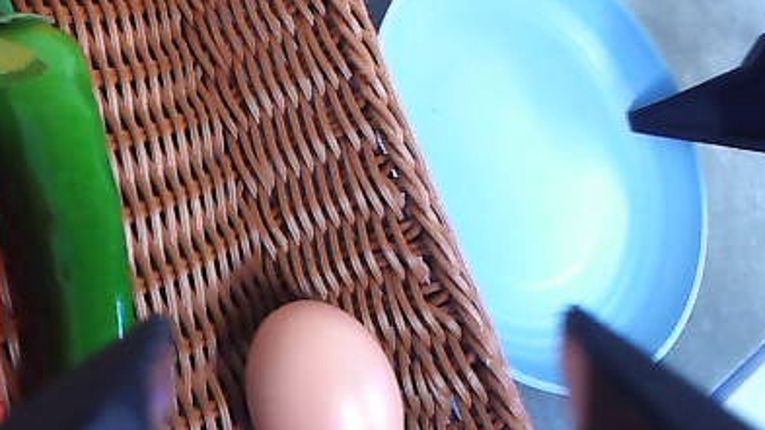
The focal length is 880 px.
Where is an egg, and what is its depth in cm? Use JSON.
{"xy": [322, 384], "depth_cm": 25.5}
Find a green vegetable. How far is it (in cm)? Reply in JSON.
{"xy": [39, 129], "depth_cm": 22.9}
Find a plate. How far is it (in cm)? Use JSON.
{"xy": [520, 63], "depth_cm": 44.2}
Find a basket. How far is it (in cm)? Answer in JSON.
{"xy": [273, 178], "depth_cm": 29.7}
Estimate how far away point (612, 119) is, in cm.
47.7
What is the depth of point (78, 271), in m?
0.227
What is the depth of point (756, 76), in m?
0.425
